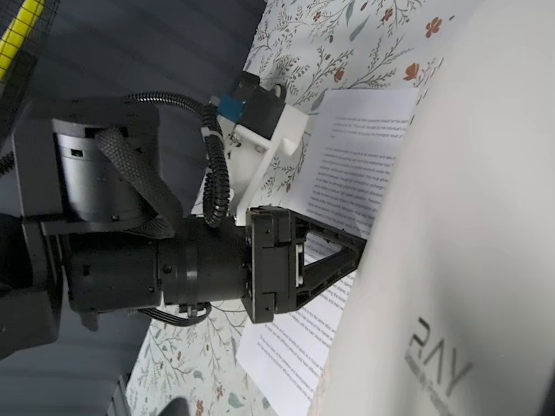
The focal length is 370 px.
Query: If you measured straight from the point at (179,58) to the point at (236,269) with a ruler, what would you get?
Result: 50.4 centimeters
Query: How far does the camera sit from the point at (272,25)?
Result: I'd say 59.5 centimeters.
Query: How far is the point at (236,269) from where the picture was taken?
Result: I'd say 24.5 centimeters.
Query: Can you tell how far the point at (14,79) is from the camera?
Result: That's 42.3 centimeters.
Query: Is the point at (163,413) at less than 10 centimeters from the camera? Reply YES or NO.
Result: YES
Query: What's the z-distance of the point at (389,22) from the camera?
Result: Somewhere near 36.4 centimeters.
Query: Quick one: depth of the point at (179,58)?
Result: Estimated at 64.3 centimeters.
Query: Along the viewing direction, how far away is the point at (241,82)?
Result: Roughly 47.6 centimeters from the viewpoint.
